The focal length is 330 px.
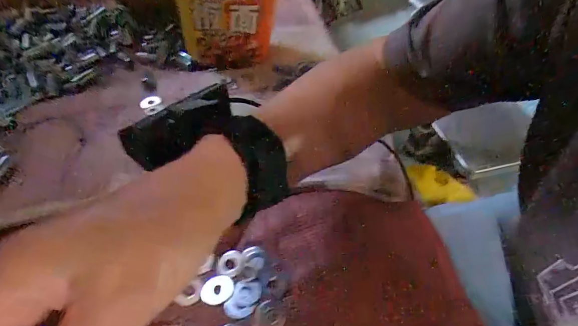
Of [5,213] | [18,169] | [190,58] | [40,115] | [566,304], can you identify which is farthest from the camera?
[190,58]

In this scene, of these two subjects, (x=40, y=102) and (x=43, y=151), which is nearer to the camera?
(x=43, y=151)

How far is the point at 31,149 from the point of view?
347 millimetres

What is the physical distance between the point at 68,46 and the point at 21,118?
14.8 centimetres

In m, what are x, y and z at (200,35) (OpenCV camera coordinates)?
(-0.112, -0.160, 0.421)

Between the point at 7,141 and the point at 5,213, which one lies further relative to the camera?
the point at 7,141

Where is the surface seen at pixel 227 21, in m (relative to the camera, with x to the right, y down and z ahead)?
(-0.073, -0.167, 0.397)

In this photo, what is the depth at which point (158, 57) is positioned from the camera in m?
0.474

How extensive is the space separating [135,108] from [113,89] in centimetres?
6.6

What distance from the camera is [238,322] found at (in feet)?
0.785

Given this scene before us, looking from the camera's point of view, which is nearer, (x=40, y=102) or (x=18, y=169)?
(x=18, y=169)

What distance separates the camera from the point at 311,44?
0.492 meters

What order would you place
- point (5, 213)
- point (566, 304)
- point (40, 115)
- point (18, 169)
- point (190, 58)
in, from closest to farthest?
point (566, 304)
point (5, 213)
point (18, 169)
point (40, 115)
point (190, 58)

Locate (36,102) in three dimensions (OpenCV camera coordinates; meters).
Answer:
(-0.311, -0.074, 0.411)

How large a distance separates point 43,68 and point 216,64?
22.5 cm

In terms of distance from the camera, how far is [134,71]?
0.448 meters

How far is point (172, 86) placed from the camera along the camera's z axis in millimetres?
424

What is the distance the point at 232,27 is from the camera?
40.2 centimetres

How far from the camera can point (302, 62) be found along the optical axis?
0.465 m

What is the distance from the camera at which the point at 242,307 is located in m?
0.245

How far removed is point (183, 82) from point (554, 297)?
0.426 metres

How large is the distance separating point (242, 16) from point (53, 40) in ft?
0.946

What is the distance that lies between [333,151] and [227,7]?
20.6 centimetres
